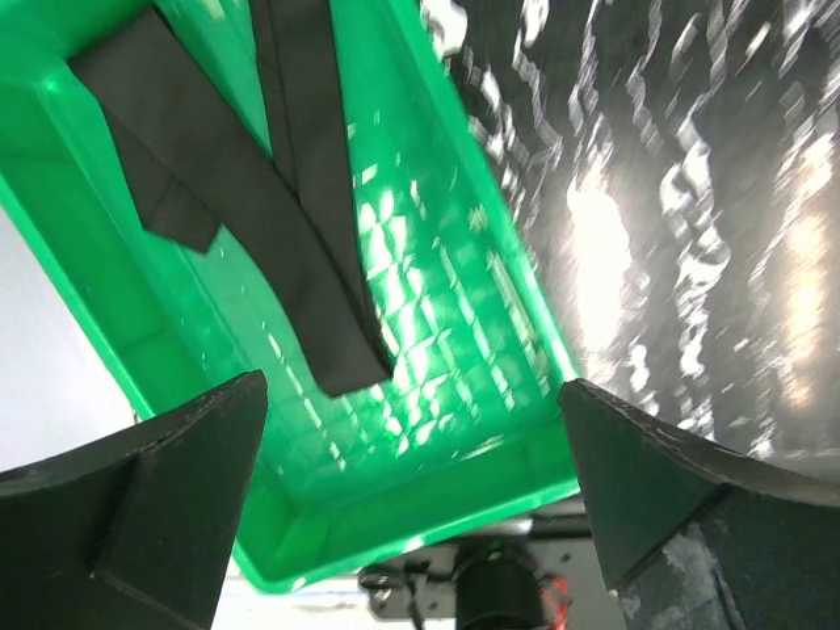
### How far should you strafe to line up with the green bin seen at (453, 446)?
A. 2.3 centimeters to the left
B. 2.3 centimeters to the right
B.

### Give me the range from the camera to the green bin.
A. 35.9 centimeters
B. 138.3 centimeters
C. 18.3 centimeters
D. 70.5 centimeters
A.

